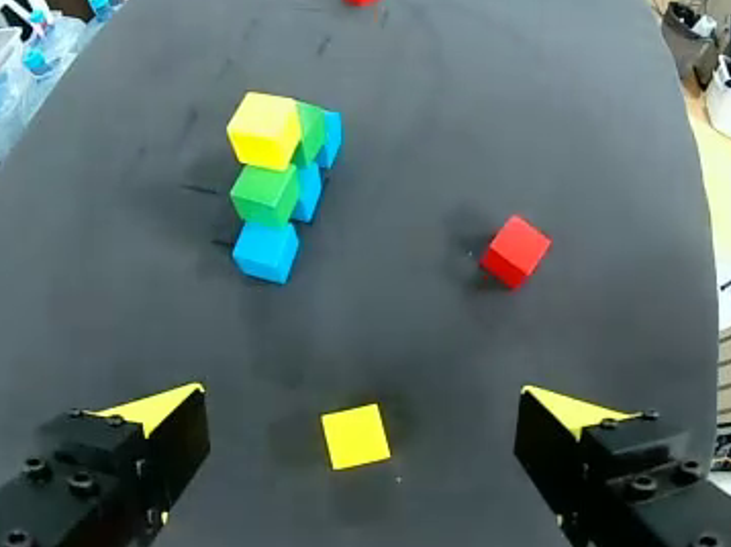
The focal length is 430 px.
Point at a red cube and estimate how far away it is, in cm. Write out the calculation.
Position in the image: (519, 245)
Edge pixels: (496, 279), (533, 227)
Span in pixels = √((533 - 496)² + (279 - 227)²) = 64 px
Physical span ≈ 4.1 cm
Depth = focal length · physical span / span in pixels = 430 · 4.1 / 64 = 27.5 cm
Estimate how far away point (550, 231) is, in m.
0.29
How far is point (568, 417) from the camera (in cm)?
8.0
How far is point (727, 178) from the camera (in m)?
1.23
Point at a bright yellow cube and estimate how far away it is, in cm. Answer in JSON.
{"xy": [352, 431], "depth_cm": 20.9}
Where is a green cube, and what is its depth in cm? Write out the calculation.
Position in the image: (266, 194)
Edge pixels: (265, 168), (265, 223)
Span in pixels = 223 - 168 = 55 px
Physical span ≈ 3.2 cm
Depth = focal length · physical span / span in pixels = 430 · 3.2 / 55 = 25.0 cm
